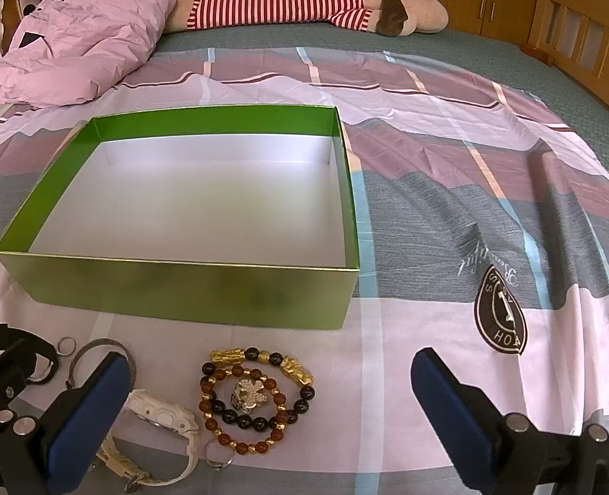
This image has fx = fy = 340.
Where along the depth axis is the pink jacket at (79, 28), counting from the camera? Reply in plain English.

Close to 468 mm.

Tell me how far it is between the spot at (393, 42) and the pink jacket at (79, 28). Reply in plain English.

Around 782 mm, point to point.

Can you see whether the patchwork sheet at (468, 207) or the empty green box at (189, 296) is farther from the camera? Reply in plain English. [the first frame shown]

The patchwork sheet, it's more distant.

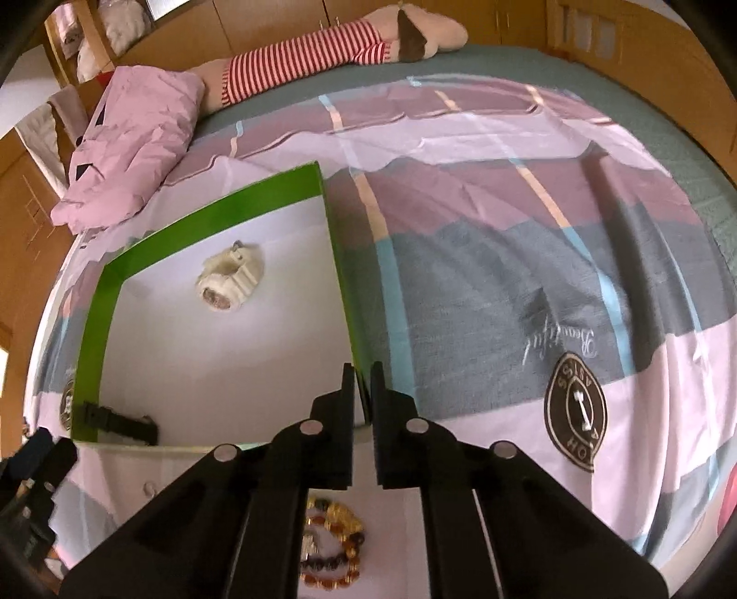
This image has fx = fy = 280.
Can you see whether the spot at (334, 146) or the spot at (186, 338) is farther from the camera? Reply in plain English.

The more distant is the spot at (334, 146).

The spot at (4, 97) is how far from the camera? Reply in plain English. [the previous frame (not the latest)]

About 425 mm from the camera.

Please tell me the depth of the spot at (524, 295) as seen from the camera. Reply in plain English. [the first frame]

Around 267 mm.

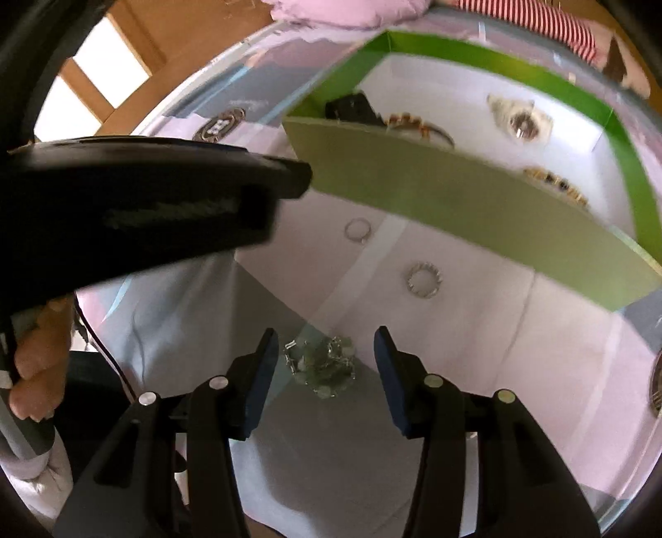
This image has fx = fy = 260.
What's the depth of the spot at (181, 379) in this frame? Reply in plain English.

Its depth is about 162 mm.

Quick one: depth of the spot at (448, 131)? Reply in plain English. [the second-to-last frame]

Maybe 338 mm.

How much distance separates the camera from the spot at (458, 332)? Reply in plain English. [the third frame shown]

135 mm or so.

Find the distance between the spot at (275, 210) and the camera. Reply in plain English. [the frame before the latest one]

About 244 mm from the camera.

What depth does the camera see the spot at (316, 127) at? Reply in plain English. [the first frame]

Its depth is about 342 mm.

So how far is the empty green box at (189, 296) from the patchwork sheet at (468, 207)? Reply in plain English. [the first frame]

roughly 287 mm

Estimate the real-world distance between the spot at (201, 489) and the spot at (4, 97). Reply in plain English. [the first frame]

Around 758 mm, point to point.

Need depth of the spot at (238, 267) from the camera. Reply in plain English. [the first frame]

About 186 mm from the camera.

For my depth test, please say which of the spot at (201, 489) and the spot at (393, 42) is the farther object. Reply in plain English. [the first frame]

The spot at (393, 42) lies farther out.

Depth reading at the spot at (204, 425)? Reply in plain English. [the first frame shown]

It's roughly 189 mm from the lens.

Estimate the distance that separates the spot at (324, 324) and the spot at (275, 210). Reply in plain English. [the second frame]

It's about 116 mm.

